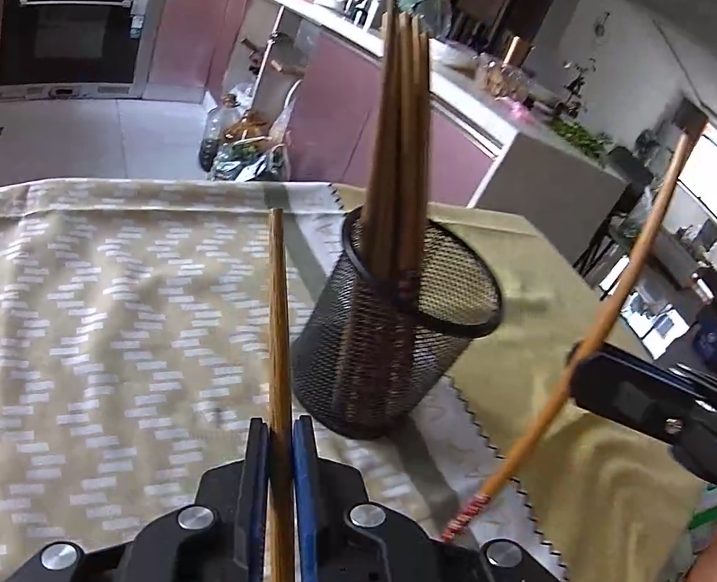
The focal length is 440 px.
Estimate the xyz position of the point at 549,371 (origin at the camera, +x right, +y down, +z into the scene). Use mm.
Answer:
(174, 68, 368)

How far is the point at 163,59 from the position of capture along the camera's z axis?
6.432 ft

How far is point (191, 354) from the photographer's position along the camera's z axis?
9.09 inches

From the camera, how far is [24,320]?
0.19 meters

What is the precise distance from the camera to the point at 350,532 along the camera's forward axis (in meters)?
0.07

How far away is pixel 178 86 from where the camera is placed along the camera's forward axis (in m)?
2.12

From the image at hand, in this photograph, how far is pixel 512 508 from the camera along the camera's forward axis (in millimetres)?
243

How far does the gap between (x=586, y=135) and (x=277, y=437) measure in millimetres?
1235

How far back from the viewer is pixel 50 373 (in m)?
0.18

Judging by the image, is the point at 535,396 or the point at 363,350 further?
the point at 535,396

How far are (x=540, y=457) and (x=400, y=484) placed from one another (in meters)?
0.12

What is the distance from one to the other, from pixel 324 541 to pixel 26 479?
156mm

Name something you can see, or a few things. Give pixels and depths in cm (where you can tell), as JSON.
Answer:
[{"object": "black mesh cup", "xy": [398, 331]}, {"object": "floor", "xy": [158, 141], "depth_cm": 179.4}, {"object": "patterned cloth", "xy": [55, 357], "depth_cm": 18.9}, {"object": "oven", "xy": [75, 25], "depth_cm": 156.4}]

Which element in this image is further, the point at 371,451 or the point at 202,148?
the point at 202,148

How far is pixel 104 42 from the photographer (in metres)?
1.72

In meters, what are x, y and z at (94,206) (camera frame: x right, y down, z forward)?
(-0.185, -0.064, 0.272)

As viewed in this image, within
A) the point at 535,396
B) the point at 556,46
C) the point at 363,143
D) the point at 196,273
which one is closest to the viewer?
the point at 196,273

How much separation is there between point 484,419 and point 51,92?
2.47 meters
